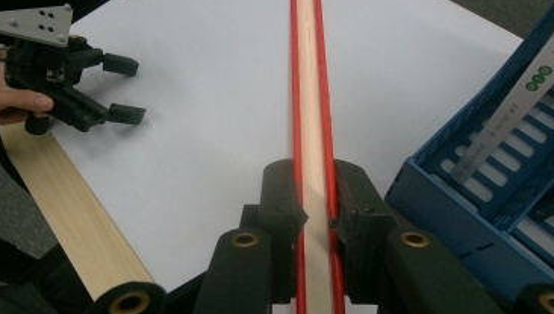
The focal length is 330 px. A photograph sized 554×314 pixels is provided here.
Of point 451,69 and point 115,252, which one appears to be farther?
point 451,69

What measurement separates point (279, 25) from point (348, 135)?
19.2cm

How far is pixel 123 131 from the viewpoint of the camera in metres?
0.41

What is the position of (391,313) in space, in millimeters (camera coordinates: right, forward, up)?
(24, 68, -33)

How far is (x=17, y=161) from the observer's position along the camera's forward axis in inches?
16.89

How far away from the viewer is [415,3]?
0.44 metres

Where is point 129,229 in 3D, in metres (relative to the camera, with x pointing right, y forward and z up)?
(-0.158, 0.351, -0.078)

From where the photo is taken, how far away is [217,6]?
48.1 centimetres

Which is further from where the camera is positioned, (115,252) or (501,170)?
(115,252)

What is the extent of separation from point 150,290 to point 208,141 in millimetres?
339

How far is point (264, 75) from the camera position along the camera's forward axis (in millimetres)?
419

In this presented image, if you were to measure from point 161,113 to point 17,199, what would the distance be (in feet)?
3.66

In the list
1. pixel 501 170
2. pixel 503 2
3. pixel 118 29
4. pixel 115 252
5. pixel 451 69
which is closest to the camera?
pixel 501 170

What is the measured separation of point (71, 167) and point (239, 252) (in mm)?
430

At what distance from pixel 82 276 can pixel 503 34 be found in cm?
57.1

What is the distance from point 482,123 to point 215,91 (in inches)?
12.27

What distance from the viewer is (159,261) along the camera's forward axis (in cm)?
33.4

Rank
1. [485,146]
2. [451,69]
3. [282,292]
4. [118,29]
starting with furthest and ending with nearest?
[118,29], [451,69], [485,146], [282,292]

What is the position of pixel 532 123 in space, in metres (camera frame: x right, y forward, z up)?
(0.275, 0.350, 0.036)

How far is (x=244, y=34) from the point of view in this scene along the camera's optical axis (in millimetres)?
452

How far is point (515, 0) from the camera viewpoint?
4.180ft

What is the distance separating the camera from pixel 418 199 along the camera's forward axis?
0.28 metres

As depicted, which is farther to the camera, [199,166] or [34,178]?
[34,178]
